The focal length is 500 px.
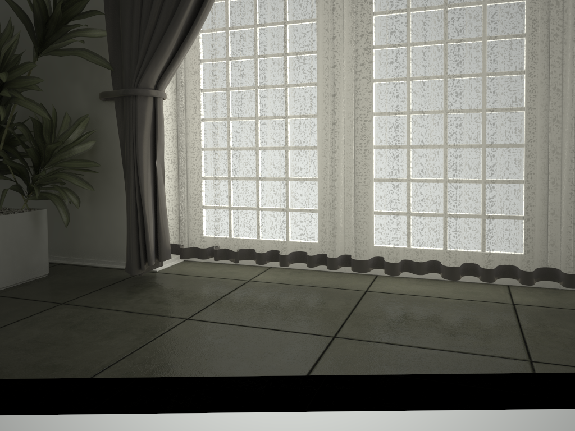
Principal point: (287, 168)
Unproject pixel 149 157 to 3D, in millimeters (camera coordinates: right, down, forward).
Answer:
(-657, -53, 2354)

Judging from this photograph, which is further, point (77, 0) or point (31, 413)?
point (77, 0)

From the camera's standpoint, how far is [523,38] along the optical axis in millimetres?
2028

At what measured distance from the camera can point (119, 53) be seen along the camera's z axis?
2528 mm

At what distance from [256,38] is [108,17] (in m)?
0.79

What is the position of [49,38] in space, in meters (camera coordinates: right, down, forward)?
(-1.15, -0.63, 2.39)

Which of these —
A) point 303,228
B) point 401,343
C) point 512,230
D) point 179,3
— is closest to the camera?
point 401,343

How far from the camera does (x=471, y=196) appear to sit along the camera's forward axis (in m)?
2.13

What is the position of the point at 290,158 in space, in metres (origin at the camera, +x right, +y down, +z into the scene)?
(0.01, -0.05, 2.34)

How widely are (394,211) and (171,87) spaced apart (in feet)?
4.32

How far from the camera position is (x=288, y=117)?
2309 millimetres

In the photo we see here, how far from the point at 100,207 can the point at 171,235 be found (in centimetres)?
50

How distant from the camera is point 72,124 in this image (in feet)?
9.40

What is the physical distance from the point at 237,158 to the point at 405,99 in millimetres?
858

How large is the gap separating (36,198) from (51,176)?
15 cm

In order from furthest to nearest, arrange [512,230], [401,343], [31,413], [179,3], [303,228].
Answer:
[303,228] → [179,3] → [512,230] → [401,343] → [31,413]

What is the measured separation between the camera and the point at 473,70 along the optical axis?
82.9 inches

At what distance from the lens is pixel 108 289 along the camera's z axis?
92.3 inches

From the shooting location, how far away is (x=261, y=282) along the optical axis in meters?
2.44

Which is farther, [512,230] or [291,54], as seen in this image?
[291,54]

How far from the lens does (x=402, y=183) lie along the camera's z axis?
2149mm

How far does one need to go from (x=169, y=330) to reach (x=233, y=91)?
1.19 metres

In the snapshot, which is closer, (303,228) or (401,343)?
(401,343)
